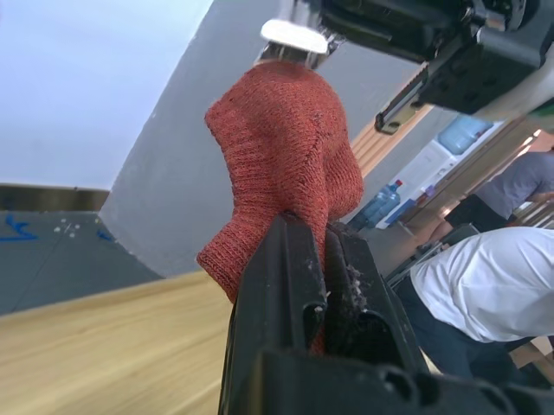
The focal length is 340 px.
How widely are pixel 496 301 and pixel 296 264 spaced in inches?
43.35

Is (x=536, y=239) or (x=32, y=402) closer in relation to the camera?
(x=32, y=402)

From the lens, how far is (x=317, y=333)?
70mm

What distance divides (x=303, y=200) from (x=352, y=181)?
0.027 m

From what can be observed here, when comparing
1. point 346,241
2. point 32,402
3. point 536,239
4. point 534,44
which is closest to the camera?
point 346,241

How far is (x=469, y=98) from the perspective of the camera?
5.47 inches

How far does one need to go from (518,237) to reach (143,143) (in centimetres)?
111.8

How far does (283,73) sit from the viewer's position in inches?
4.54

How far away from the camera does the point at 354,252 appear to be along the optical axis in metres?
0.077

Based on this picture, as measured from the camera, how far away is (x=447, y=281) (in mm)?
1017

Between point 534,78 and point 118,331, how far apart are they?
0.301m

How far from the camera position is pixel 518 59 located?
11.7cm

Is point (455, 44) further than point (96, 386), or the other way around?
point (96, 386)

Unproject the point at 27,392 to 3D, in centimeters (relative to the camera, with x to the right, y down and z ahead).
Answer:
(-15.5, 11.5, 20.9)

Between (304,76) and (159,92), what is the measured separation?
3.147 ft

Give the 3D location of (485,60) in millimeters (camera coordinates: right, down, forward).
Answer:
(73, -52, 118)

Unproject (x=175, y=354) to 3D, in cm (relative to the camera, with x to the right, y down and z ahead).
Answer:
(-8.2, 11.8, 27.1)

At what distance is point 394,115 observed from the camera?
0.165 meters

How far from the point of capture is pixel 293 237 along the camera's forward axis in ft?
0.257

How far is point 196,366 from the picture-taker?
0.885 ft

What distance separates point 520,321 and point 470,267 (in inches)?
7.40

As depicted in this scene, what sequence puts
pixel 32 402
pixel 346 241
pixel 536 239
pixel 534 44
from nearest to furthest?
pixel 346 241 < pixel 534 44 < pixel 32 402 < pixel 536 239

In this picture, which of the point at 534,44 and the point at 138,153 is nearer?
the point at 534,44
